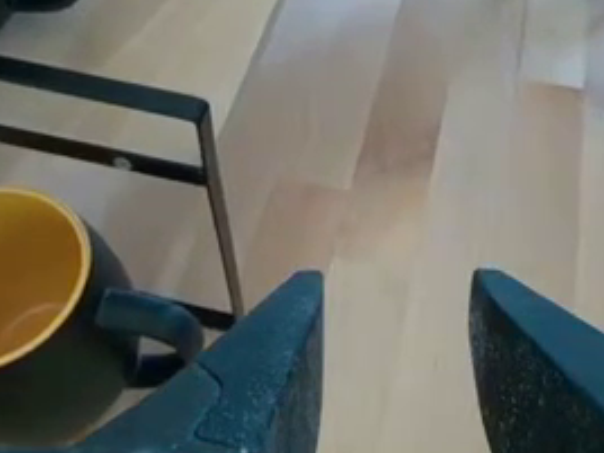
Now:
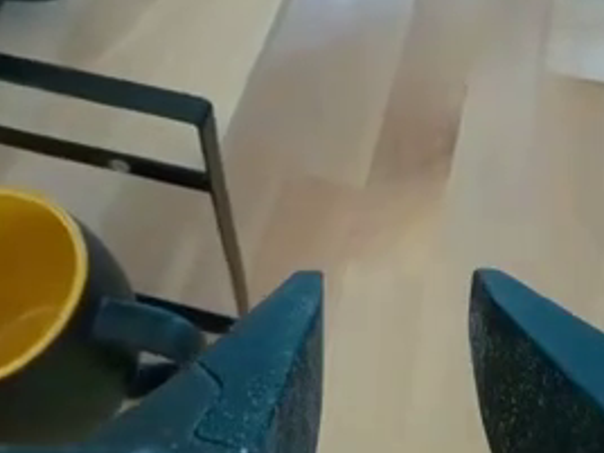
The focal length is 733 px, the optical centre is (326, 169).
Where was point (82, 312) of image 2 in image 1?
[86, 302]
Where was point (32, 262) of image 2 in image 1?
[38, 257]
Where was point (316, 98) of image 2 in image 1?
[303, 105]
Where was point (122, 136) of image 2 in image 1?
[126, 135]
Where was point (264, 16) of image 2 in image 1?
[256, 25]
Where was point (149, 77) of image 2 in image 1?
[150, 81]
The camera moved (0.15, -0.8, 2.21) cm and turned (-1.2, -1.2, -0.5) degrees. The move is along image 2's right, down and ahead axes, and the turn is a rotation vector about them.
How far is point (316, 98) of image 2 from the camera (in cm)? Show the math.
Match in image 1: (303, 105)
Lens distortion: small
Without the rotation = (303, 105) rotated by (1.2, 1.2, 0.5) degrees = (319, 89)
Parallax in y = 89 - 98 = -9 px, too small to triangulate
Estimated depth ≈ 47.3 cm
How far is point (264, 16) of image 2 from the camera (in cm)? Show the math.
Match in image 1: (256, 25)
Lens distortion: small
Without the rotation = (256, 25) rotated by (1.2, 1.2, 0.5) degrees = (273, 9)
Parallax in x = 273 - 264 = 9 px, too small to triangulate
Estimated depth ≈ 30.1 cm
